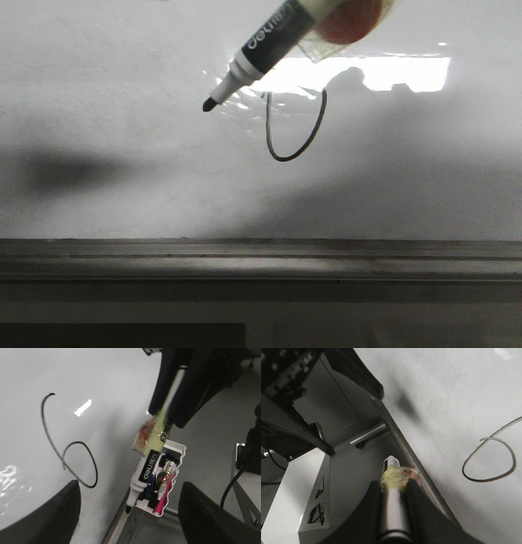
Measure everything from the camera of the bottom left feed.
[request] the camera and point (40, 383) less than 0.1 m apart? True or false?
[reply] false
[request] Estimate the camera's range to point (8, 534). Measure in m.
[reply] 0.063
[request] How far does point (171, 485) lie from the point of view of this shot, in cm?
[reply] 48.5
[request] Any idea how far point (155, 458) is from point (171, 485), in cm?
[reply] 33.7
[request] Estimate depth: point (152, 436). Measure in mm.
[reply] 171
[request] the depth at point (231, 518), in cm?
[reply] 7.8
